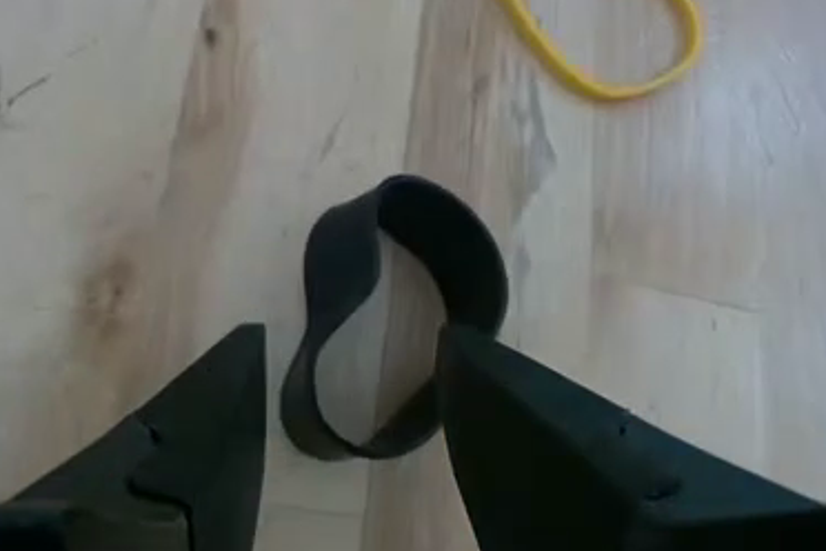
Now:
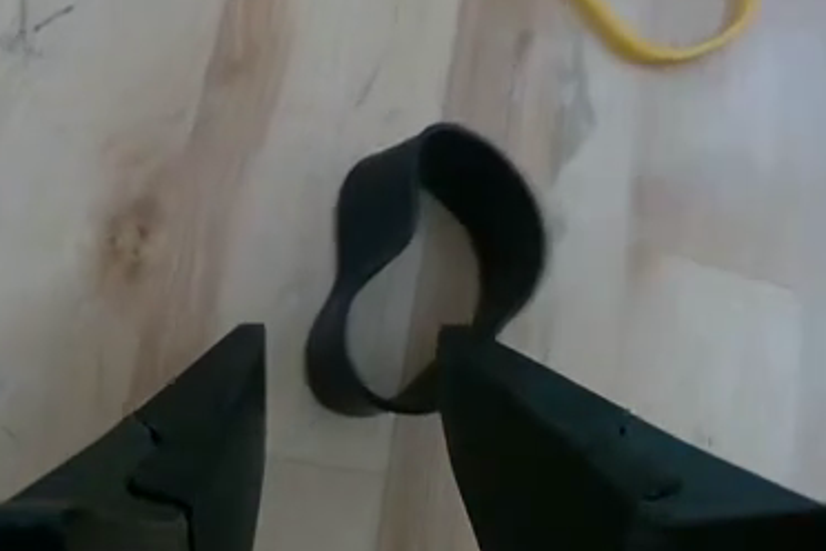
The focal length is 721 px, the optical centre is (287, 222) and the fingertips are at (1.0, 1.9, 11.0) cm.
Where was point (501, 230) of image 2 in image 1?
[463, 273]
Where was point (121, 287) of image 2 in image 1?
[98, 345]
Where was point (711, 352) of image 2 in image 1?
[681, 376]
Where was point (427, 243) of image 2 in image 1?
[392, 290]
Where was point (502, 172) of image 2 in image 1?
[462, 217]
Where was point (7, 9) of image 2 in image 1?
out of view
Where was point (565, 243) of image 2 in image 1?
[529, 278]
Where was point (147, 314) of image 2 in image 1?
[124, 369]
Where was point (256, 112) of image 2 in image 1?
[222, 170]
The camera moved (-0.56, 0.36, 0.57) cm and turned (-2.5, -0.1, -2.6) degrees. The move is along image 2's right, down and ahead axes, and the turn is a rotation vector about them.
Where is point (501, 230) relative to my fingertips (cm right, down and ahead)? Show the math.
Same point in image 1: (463, 273)
Lens distortion: small
Without the rotation = (463, 273) rotated by (2.5, 0.1, 2.6) degrees = (462, 249)
Disparity in x = 462 - 501 = -39 px
Pixels from centre = 462 - 287 = 175 px
Depth = (focal length · move right - pixels from centre · move ahead) / disparity = (721 · (-0.56) - 175 · 0.57) / (-39) = (-403.76 - 99.75) / (-39) = -503.51 / (-39) = 12.9 cm
Right of the camera = (x - centre x) · depth / focal length = (501 - 287) · 12.9 / 721 = 3.8 cm
Down from the camera = (y - centre y) · depth / focal length = (230 - 222) · 12.9 / 721 = 0.1 cm
From the fingertips = (right, down, depth) - fingertips = (3.8, 0.1, 12.9) - (1.0, 1.9, 11.0) = (2.8, -1.8, 1.9) cm
Between the fingers? no
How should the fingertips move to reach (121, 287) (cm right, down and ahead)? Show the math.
Same point in image 1: (98, 345)
Lens distortion: small
Without the rotation = (98, 345) rotated by (2.5, 0.1, 2.6) degrees = (96, 304)
Disparity in x = 96 - 121 = -25 px
Pixels from centre = 96 - 287 = -191 px
Depth = (focal length · move right - pixels from centre · move ahead) / disparity = (721 · (-0.56) - (-191) · 0.57) / (-25) = (-403.76 - (-108.87)) / (-25) = -294.89 / (-25) = 11.8 cm
Right of the camera = (x - centre x) · depth / focal length = (121 - 287) · 11.8 / 721 = -2.7 cm
Down from the camera = (y - centre y) · depth / focal length = (287 - 222) · 11.8 / 721 = 1.1 cm
From the fingertips = (right, down, depth) - fingertips = (-2.7, 1.1, 11.8) - (1.0, 1.9, 11.0) = (-3.7, -0.8, 0.8) cm
Between the fingers? maybe
